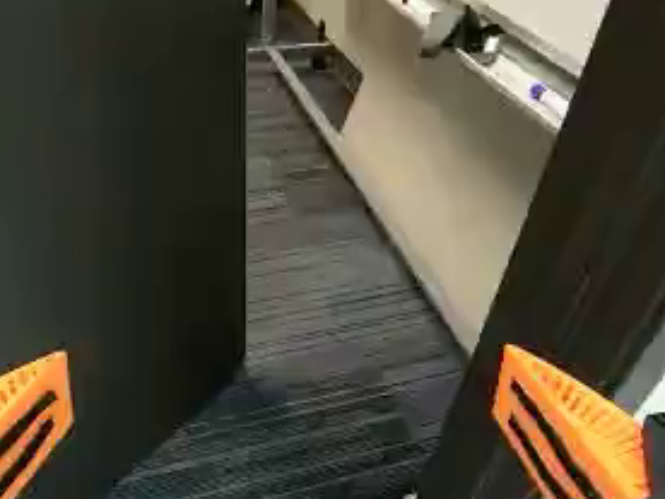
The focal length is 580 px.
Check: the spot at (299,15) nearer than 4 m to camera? yes
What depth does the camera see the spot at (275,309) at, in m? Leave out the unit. 1.39
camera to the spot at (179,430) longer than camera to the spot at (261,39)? no
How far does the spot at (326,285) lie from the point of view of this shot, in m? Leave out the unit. 1.47
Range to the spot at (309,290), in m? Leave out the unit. 1.45
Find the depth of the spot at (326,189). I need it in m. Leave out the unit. 1.78
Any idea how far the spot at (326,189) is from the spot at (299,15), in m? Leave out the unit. 1.13
